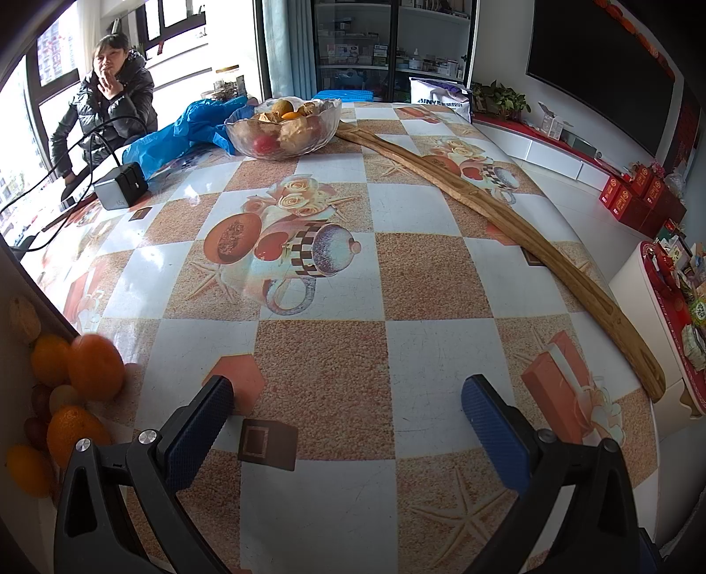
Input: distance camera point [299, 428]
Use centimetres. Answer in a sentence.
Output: It's about 10.3 centimetres away.
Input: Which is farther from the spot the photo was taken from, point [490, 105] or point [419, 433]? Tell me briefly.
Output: Point [490, 105], by depth.
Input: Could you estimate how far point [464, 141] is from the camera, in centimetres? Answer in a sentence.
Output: That's 27.6 centimetres.
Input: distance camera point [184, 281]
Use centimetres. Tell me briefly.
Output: Depth: 15.0 centimetres.
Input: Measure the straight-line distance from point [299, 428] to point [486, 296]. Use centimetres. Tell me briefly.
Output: About 12.2 centimetres, straight-line.
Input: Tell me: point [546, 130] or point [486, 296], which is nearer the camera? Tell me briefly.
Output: Closer: point [486, 296]
